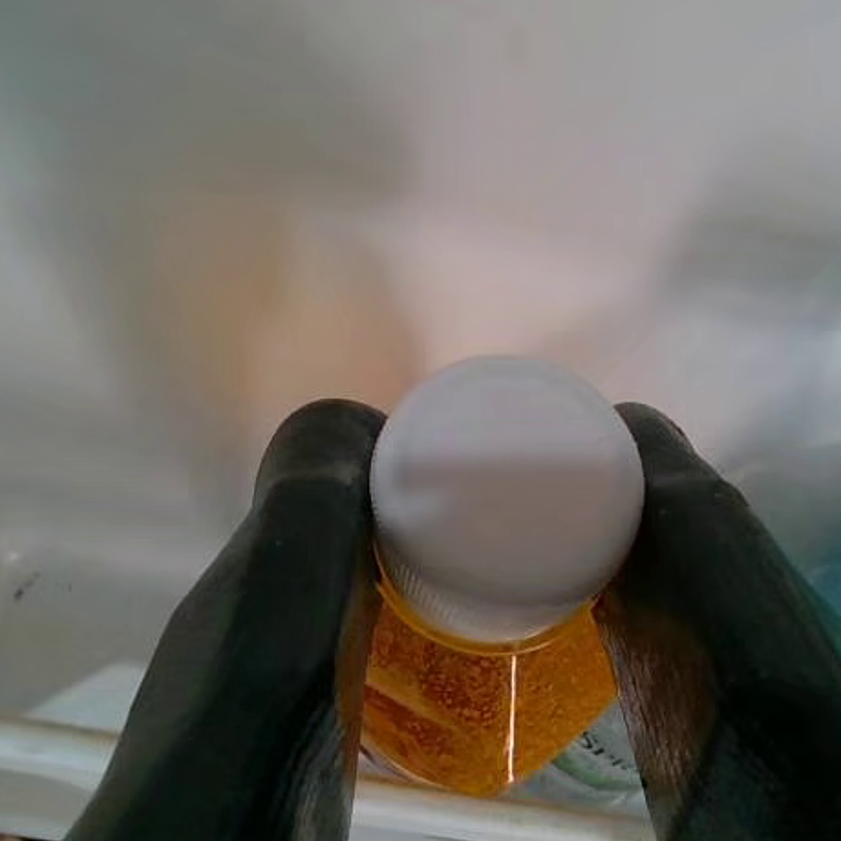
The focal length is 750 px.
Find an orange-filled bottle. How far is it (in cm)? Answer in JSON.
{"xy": [505, 481], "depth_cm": 7.5}
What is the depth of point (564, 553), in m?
0.074
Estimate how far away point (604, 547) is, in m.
0.074
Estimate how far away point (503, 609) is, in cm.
7.5
